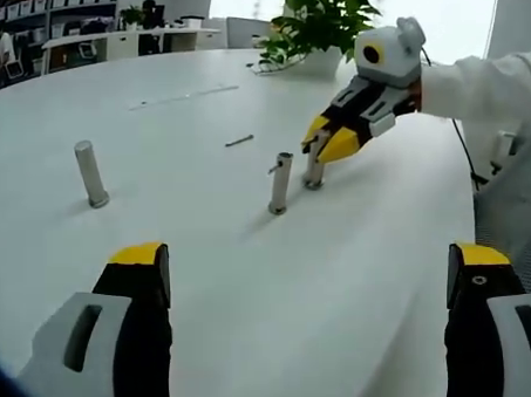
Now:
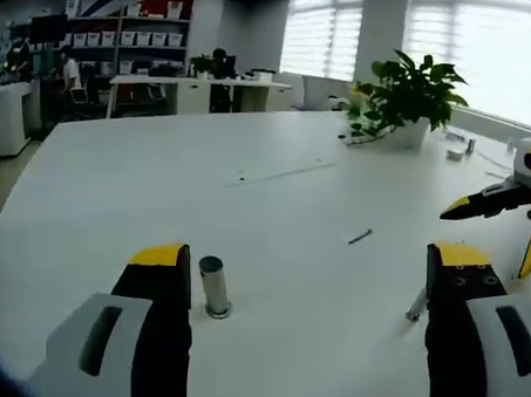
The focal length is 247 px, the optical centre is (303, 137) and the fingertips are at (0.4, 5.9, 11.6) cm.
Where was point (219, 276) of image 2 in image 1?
[89, 156]
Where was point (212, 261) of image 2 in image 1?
[85, 143]
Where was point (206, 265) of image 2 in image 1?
[79, 146]
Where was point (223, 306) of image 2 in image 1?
[99, 194]
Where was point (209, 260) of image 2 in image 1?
[82, 143]
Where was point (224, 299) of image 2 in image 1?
[99, 185]
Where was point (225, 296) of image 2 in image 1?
[100, 183]
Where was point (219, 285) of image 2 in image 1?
[91, 166]
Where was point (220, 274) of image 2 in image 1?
[90, 154]
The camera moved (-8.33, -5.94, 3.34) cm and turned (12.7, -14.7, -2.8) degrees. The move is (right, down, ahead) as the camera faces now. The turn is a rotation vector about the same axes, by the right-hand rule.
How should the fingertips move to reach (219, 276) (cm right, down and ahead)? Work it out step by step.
In image 1: (89, 156)
Lens distortion: too large to triangulate
Depth by eye ≈ 16.3 cm
Right of the camera ≈ -6.6 cm
Down from the camera ≈ 10.9 cm
Offset = (right, down, depth) − fingertips = (-6.6, 10.9, 16.3) − (0.4, 5.9, 11.6) = (-7.0, 5.0, 4.7) cm
Between the fingers? no
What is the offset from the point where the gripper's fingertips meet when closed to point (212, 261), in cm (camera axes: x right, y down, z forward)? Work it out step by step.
In image 1: (85, 143)
Lens distortion: too large to triangulate
Depth by eye ≈ 16.7 cm
Right of the camera ≈ -7.1 cm
Down from the camera ≈ 9.8 cm
Offset = (right, down, depth) − fingertips = (-7.1, 9.8, 16.7) − (0.4, 5.9, 11.6) = (-7.5, 3.9, 5.1) cm
Between the fingers? no
